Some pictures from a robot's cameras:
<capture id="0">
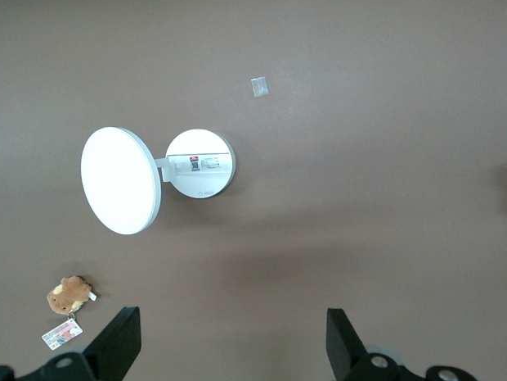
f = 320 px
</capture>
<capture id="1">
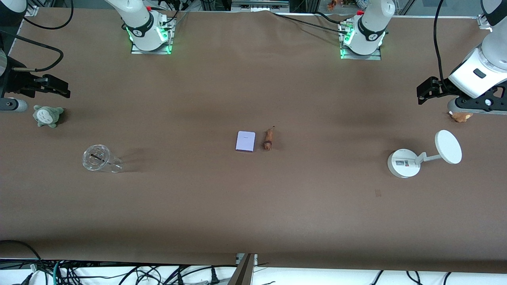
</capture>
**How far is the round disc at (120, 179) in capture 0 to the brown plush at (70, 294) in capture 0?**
39.9 cm

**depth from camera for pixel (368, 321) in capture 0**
58.0 cm

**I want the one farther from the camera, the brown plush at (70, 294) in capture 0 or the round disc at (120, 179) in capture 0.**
the brown plush

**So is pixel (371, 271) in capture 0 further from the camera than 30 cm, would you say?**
yes

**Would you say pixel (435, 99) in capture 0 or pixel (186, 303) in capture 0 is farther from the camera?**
pixel (186, 303) in capture 0

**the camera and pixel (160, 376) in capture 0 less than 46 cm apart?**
no

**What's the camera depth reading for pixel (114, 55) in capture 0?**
55.7 cm

